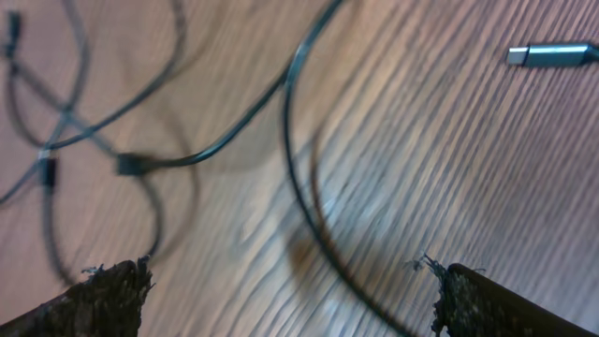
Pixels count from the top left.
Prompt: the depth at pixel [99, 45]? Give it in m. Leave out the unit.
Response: 0.248

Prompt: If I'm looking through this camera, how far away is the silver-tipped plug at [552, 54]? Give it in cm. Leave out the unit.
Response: 13.7

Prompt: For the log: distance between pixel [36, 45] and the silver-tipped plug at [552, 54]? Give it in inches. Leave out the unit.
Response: 15.3

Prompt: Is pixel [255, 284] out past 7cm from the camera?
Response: Yes.

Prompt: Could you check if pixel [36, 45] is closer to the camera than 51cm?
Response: Yes.

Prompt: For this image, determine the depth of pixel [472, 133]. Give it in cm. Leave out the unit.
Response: 14.8

